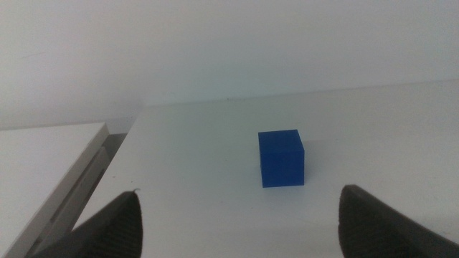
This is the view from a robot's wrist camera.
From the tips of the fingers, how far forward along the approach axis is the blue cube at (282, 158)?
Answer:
9.2 inches in the pointing direction.
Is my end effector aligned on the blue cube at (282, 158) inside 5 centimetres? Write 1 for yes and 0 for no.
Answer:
0
